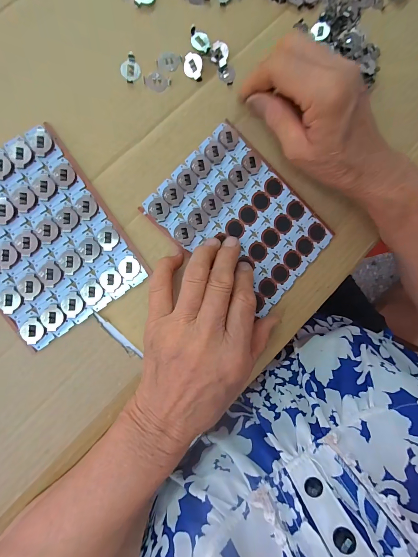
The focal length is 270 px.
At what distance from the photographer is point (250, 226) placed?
0.250 metres

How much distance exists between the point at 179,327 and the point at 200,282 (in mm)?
35

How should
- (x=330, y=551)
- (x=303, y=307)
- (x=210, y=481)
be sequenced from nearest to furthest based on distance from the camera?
(x=330, y=551), (x=210, y=481), (x=303, y=307)

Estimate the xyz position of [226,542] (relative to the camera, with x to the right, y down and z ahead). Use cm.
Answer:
(1.1, 16.4, 16.8)

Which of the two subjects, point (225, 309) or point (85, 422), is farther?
point (85, 422)

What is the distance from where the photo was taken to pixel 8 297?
213 mm

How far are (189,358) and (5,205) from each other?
0.188m

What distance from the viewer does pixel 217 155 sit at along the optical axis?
24.0 cm

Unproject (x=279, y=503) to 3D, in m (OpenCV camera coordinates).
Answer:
(0.045, 0.144, 0.172)

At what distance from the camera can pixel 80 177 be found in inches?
8.81

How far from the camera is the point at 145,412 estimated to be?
19.7 centimetres

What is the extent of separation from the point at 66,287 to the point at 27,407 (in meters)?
0.103

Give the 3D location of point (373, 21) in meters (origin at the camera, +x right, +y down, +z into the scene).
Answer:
(0.166, -0.259, 0.272)

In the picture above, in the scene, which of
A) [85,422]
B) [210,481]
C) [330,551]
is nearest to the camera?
[330,551]

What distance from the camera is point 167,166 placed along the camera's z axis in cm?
23.9

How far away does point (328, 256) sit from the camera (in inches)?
10.45

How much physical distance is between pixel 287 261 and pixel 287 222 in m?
0.037

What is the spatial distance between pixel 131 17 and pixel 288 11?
145 millimetres

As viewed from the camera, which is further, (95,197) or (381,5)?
(381,5)

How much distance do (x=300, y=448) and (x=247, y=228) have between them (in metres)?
0.181

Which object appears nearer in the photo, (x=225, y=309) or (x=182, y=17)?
(x=225, y=309)

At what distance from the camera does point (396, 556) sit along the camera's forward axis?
13.6cm

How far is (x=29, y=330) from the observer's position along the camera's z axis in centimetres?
21.5
